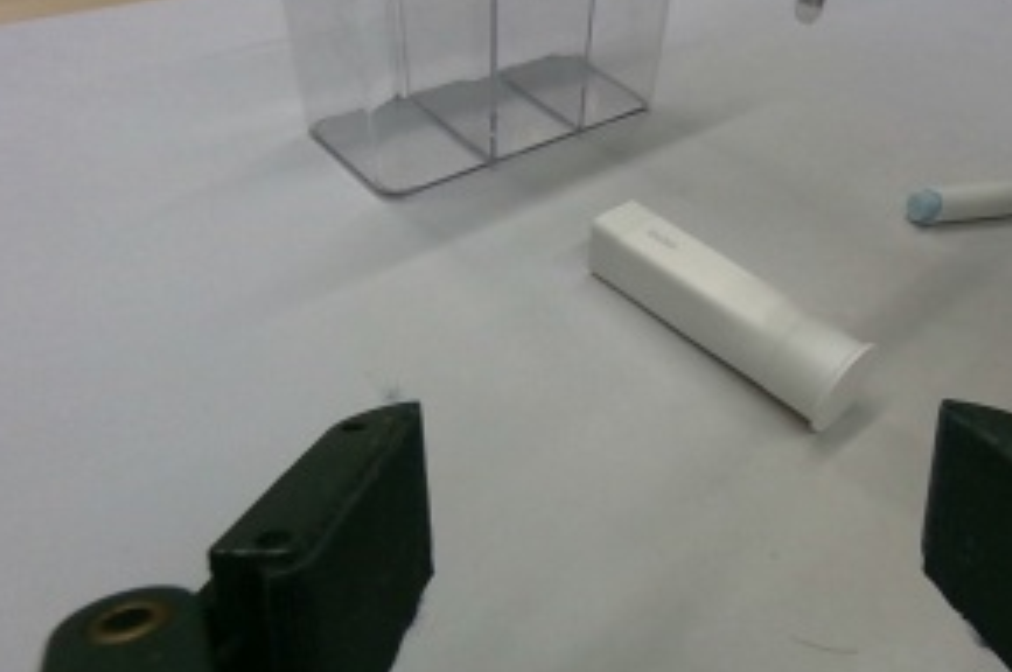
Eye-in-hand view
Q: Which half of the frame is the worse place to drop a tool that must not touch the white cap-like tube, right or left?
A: Right
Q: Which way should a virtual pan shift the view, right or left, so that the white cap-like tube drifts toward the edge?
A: Left
